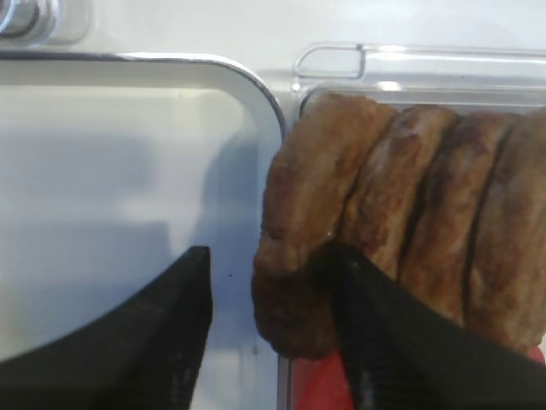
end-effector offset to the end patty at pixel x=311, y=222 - 10 mm right / 19 mm up / 2 mm back
